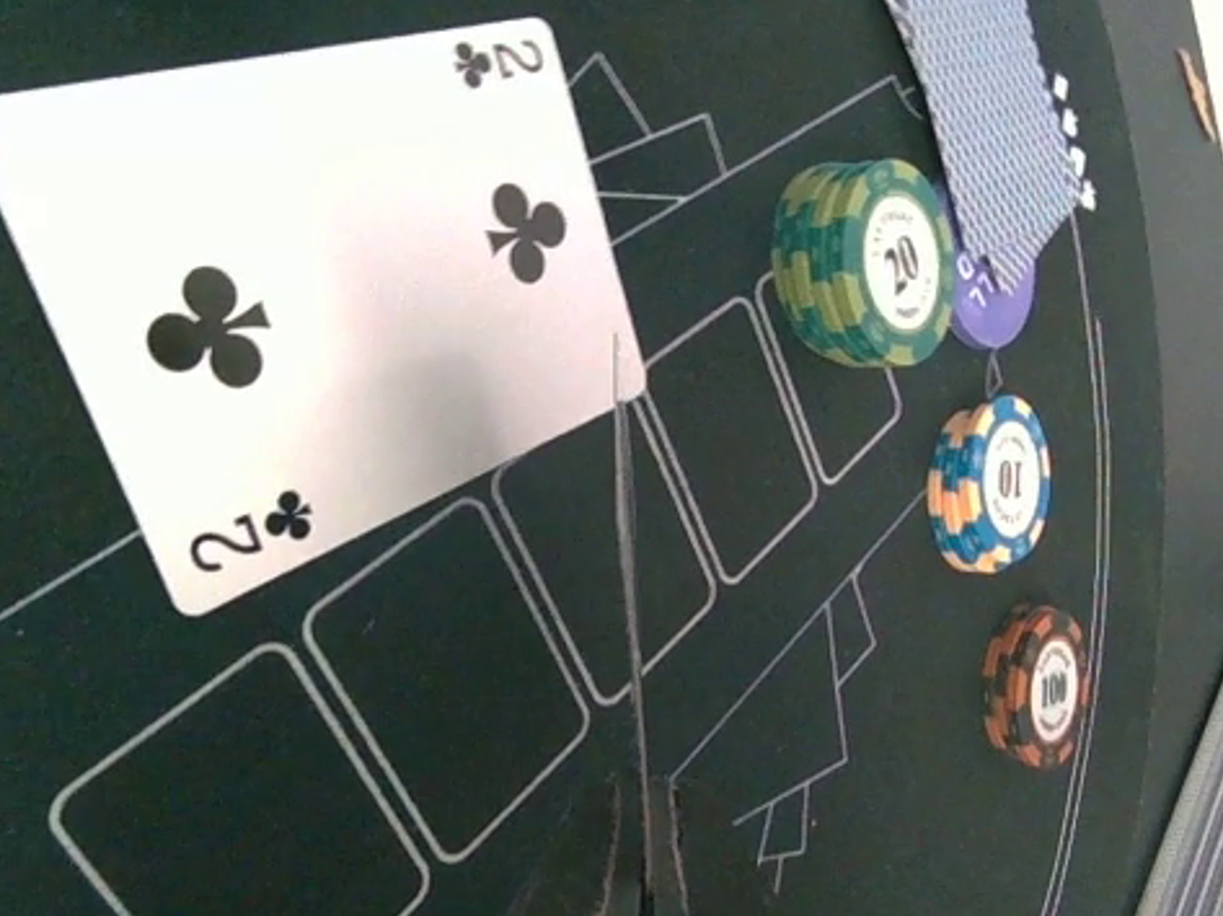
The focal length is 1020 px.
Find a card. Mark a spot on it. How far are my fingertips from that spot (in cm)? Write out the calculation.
Where the fingertips would meet: at (644, 831), depth ≈ 9.6 cm
Card: at (324, 275), depth ≈ 13.4 cm
Ahead = object depth - fingertip depth = 13.4 - 9.6 = 3.8 cm
Right of the fingertips ≈ -4.1 cm
Down from the fingertips ≈ -6.0 cm
Straight-line distance = sqrt(ahead^2 + right^2 + down^2) = sqrt(3.8^2 + (-4.1)^2 + (-6.0)^2) = 8.2 cm
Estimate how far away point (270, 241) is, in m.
0.129
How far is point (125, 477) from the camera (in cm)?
11.7
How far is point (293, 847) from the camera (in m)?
0.132
